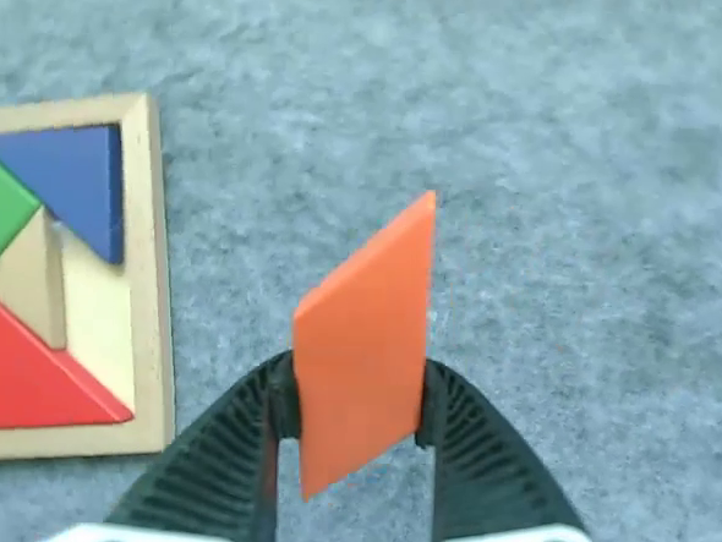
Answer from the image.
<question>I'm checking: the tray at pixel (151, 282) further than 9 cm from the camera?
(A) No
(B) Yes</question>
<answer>(B) Yes</answer>
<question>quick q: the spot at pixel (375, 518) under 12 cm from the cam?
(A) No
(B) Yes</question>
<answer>(A) No</answer>
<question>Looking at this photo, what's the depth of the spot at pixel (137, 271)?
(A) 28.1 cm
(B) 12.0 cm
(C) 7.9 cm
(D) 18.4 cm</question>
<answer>(D) 18.4 cm</answer>
